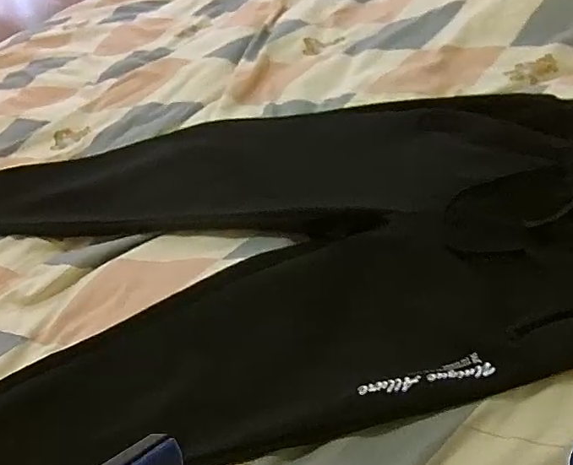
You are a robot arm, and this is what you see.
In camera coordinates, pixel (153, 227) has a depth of 29.1 inches.
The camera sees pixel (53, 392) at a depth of 22.6 inches.
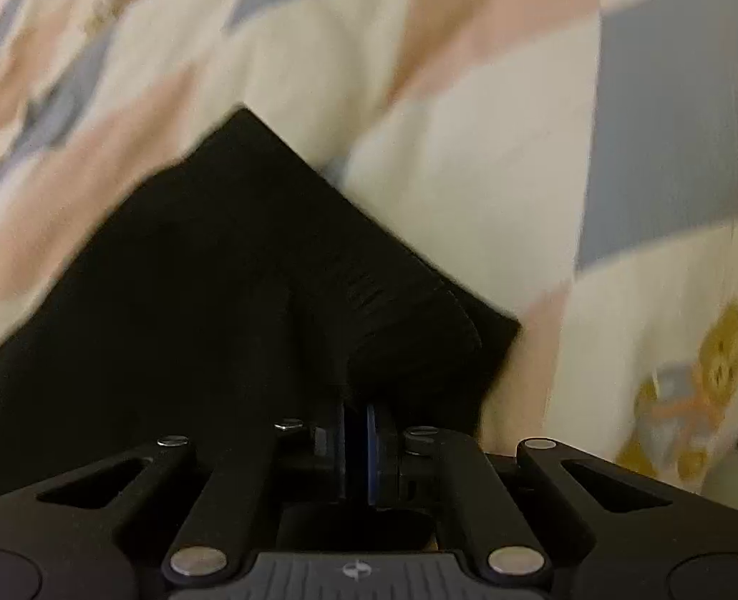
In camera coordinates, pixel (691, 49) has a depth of 7.4 inches.
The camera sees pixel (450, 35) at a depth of 10.5 inches.
